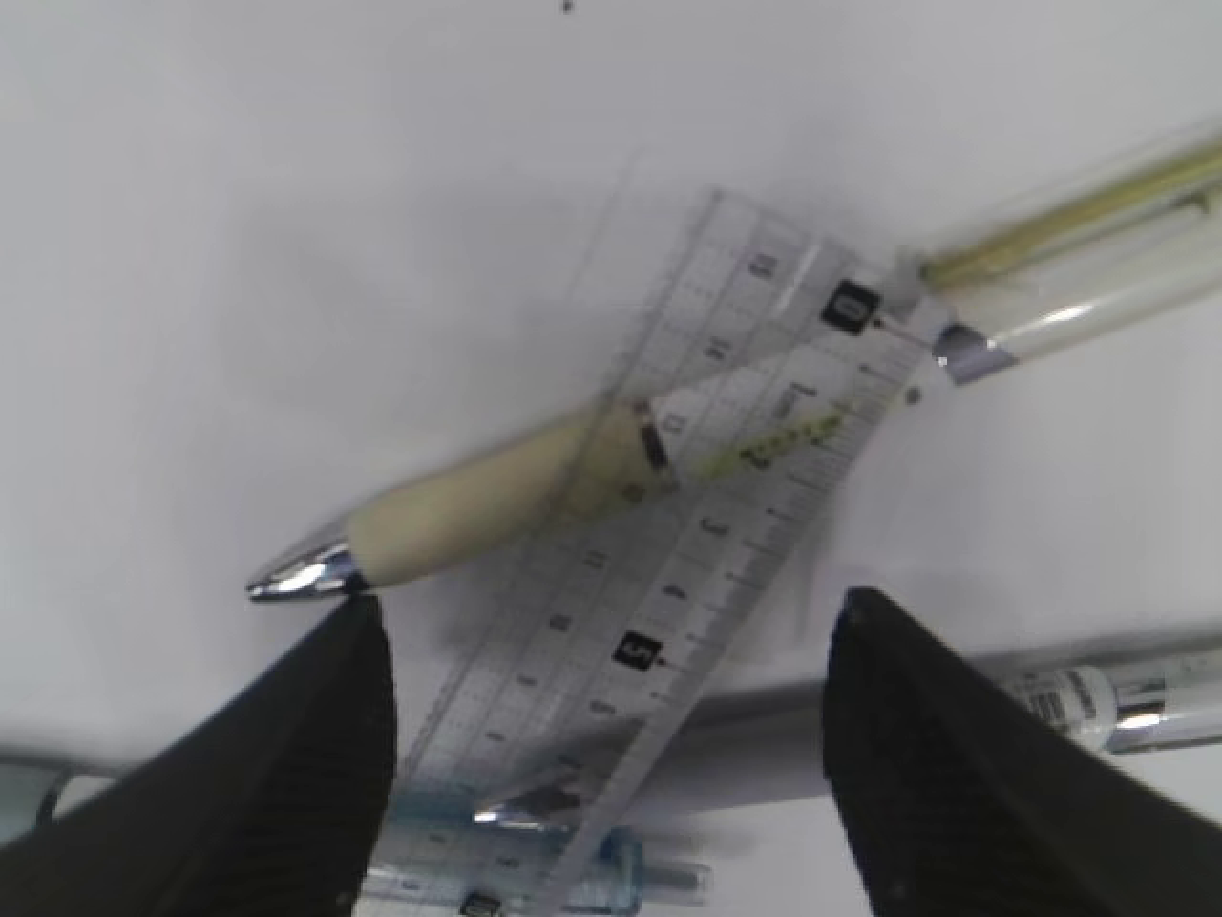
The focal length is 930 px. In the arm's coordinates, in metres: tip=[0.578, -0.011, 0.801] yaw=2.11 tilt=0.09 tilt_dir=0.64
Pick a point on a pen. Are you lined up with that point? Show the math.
Pen: pixel (518, 501)
Spot straight below the gripper: (606, 620)
Offset right in the image ≈ -0.011 m
Offset up in the image ≈ 0.019 m
Image right, in the arm's axes = (cos(yaw), sin(yaw)) = (cos(2.11), sin(2.11)) = (-0.513, 0.858)
Image up, in the arm's axes = (-sin(yaw), cos(yaw)) = (-0.858, -0.513)
Move = offset right × image right + offset up × image up = -0.011 × (-0.513, 0.858) + 0.019 × (-0.858, -0.513) = (-0.011, -0.019) m
Goal = tip + move = (0.578, -0.011) + (-0.011, -0.019) = (0.567, -0.030) m
Length of the move = √((-0.011)² + (-0.019)²) = 0.022 m
Lined up (within 0.02 m)? 0.022 ≥ 0.02, so no
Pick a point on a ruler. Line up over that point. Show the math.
Ruler: pixel (707, 575)
Spot straight below the gripper: (606, 620)
Offset right in the image ≈ 0.011 m
Offset up in the image ≈ 0.011 m
Image right, in the arm's axes = (cos(yaw), sin(yaw)) = (cos(2.11), sin(2.11)) = (-0.513, 0.858)
Image up, in the arm's axes = (-sin(yaw), cos(yaw)) = (-0.858, -0.513)
Move = offset right × image right + offset up × image up = 0.011 × (-0.513, 0.858) + 0.011 × (-0.858, -0.513) = (-0.015, 0.004) m
Goal = tip + move = (0.578, -0.011) + (-0.015, 0.004) = (0.563, -0.007) m
Length of the move = √((-0.015)² + 0.004²) = 0.016 m
Already lined up (within 0.02 m)? 0.016 < 0.02, so yes
